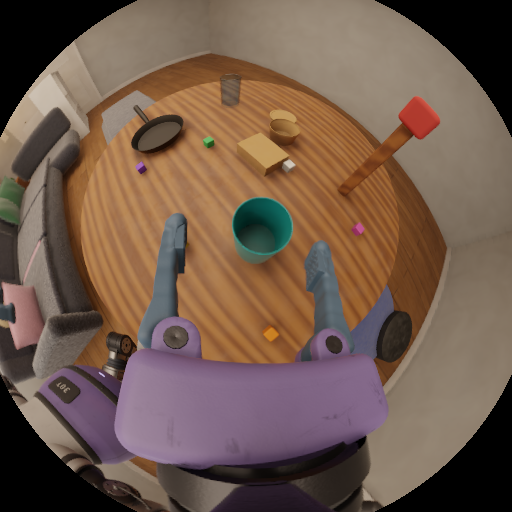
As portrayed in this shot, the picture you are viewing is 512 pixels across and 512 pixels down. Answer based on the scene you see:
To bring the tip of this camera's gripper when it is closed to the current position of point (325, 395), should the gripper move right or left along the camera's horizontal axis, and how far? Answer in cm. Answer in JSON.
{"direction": "right", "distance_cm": 2.4}

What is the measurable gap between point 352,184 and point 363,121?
2.449m

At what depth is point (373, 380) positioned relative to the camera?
0.038m

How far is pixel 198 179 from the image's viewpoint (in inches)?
14.65

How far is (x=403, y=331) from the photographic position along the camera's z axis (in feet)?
2.571

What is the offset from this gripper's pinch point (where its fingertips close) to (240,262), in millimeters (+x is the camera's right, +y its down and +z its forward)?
(-28, 26, 214)

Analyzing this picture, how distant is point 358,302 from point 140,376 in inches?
17.65

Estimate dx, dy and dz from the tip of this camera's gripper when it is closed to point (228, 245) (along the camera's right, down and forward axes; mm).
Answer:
(-53, -10, 218)

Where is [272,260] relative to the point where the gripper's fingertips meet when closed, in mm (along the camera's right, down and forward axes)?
(39, 22, 222)

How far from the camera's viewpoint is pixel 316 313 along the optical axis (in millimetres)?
94

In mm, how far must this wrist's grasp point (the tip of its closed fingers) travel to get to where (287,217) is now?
141

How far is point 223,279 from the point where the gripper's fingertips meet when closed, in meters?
0.222

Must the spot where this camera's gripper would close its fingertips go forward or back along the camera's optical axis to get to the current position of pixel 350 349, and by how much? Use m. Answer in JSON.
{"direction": "back", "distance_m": 0.071}

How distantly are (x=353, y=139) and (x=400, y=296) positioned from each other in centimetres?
150.5

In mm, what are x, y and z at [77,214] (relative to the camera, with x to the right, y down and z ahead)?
(-1806, -420, 996)

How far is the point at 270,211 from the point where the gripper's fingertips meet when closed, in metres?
0.167

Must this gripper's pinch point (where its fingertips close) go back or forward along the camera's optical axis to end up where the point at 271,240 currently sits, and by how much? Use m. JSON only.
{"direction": "forward", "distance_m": 0.220}

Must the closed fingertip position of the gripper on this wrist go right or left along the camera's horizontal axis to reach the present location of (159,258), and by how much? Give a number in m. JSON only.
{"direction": "left", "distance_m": 0.047}

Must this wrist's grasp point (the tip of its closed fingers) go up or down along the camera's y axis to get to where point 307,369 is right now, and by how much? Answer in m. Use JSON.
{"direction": "down", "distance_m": 0.046}

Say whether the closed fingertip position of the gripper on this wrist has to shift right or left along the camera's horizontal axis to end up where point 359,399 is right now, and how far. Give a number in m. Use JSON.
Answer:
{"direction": "right", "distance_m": 0.036}
